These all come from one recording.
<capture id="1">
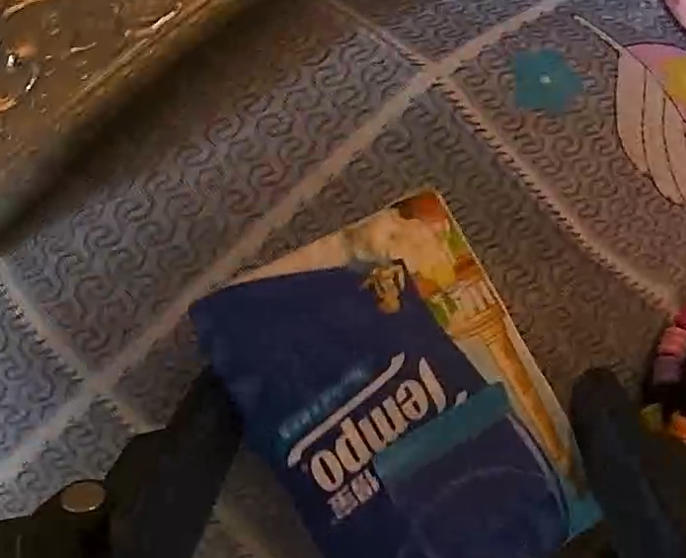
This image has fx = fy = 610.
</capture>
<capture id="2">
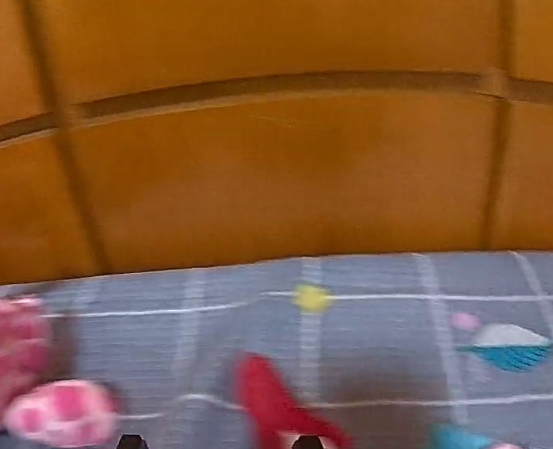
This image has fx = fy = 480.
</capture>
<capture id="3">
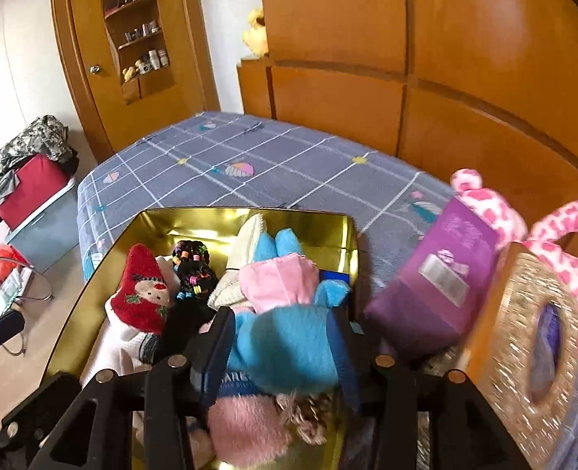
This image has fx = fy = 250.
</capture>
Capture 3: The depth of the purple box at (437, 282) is 13 centimetres.
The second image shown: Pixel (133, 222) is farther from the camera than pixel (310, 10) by 9 centimetres.
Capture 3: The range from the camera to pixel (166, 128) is 74 centimetres.
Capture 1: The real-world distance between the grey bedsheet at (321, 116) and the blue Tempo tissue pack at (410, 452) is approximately 8 centimetres.
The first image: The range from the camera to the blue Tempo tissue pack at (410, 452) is 10 centimetres.
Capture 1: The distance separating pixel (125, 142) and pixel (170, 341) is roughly 5 centimetres.
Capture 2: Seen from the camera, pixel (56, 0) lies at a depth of 33 centimetres.
